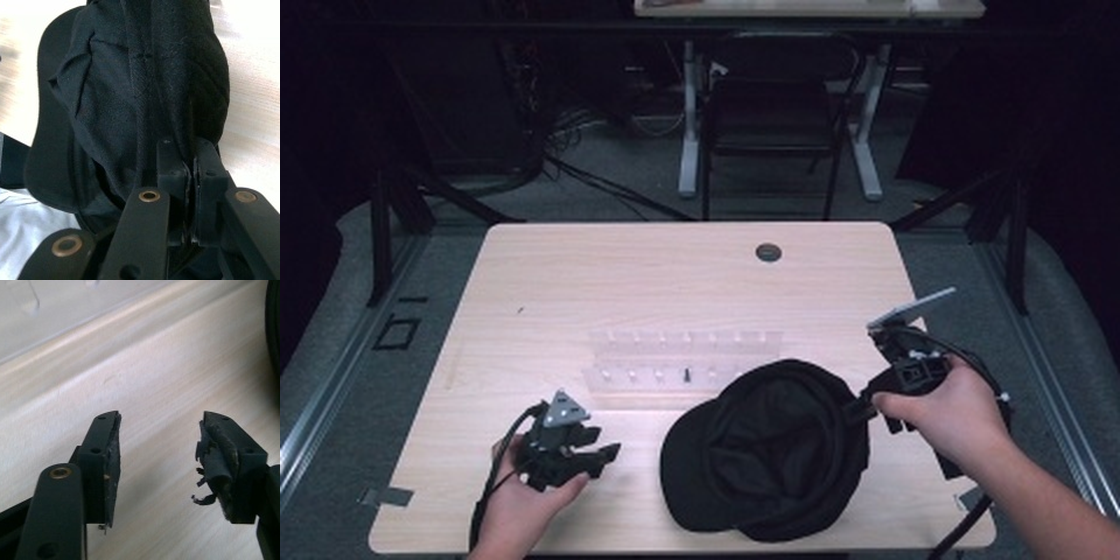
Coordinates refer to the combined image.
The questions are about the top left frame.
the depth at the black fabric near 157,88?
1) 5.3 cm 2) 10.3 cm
2)
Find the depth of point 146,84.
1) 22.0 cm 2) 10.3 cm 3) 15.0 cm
2)
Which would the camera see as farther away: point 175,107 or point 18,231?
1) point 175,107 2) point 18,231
2)
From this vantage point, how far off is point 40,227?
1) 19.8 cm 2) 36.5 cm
2)
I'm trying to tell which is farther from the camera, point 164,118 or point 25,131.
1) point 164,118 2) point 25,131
2)
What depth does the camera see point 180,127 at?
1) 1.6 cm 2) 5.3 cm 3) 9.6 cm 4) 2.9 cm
3)
